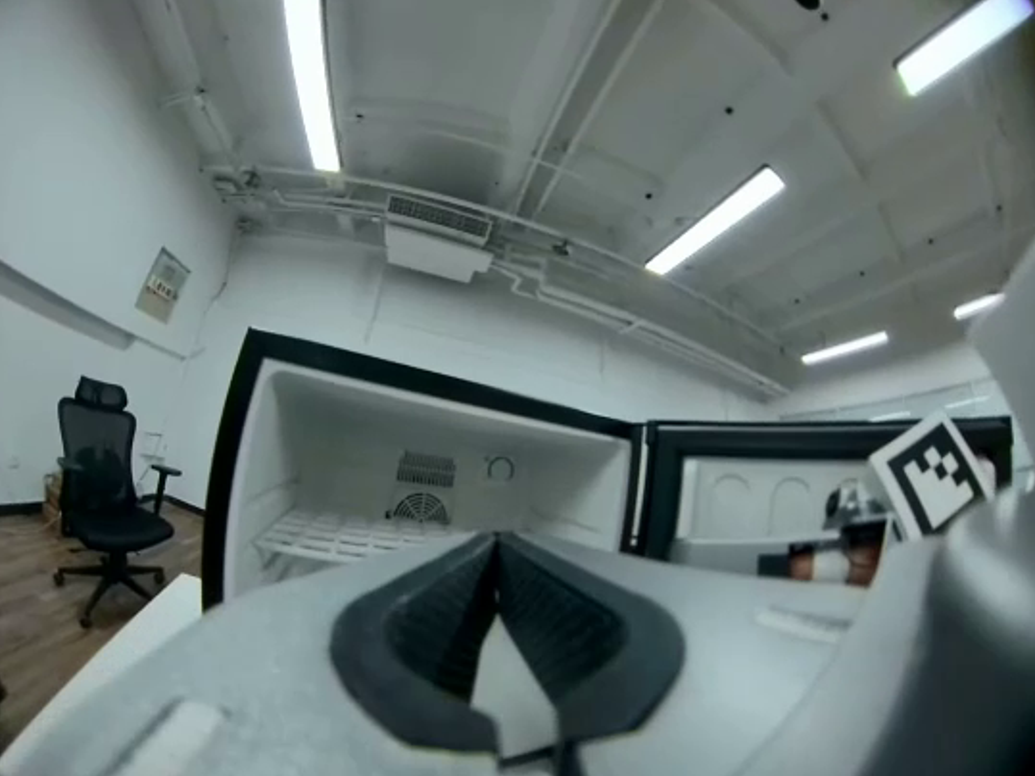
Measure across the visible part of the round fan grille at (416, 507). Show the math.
Physical size ≈ 7.8 cm
Edges: (396, 505), (446, 510)
Apparent size = √((446 - 396)² + (510 - 505)²) = 50 px
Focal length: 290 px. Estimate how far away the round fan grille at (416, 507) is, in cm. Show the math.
Depth = focal length × physical size / apparent size = 290 × 7.8 / 50 = 45.2 cm
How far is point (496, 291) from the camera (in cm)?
304.8
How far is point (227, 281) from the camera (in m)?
2.44
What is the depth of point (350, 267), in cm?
275.5
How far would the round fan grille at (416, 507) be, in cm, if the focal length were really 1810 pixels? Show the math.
Depth = focal length × physical size / apparent size = 1810 × 7.8 / 50 = 282.4 cm
